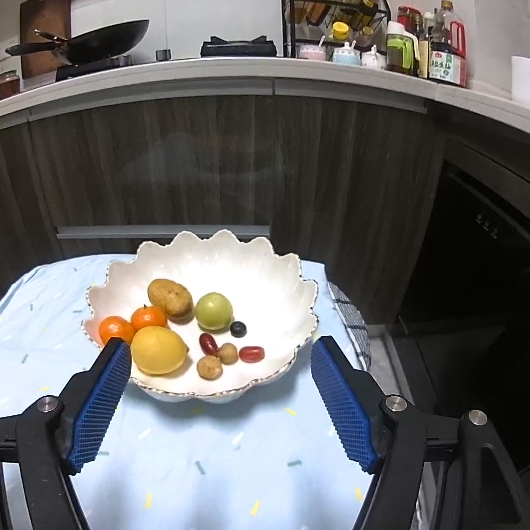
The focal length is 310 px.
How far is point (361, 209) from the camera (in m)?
0.679
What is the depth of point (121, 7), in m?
0.852
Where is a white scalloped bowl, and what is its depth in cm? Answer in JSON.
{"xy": [264, 285], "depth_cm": 43.1}
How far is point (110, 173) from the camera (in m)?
0.681
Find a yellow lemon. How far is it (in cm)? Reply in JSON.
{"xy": [158, 348], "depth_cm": 31.4}
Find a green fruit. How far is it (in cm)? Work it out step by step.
Pixel: (214, 310)
Edges: (213, 292), (213, 330)
Apparent size = 330 - 292 = 38 px
Real size ≈ 4.7 cm
Depth = focal length * real size / apparent size = 310 * 4.7 / 38 = 38.3 cm
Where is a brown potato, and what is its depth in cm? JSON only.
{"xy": [166, 294], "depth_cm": 40.3}
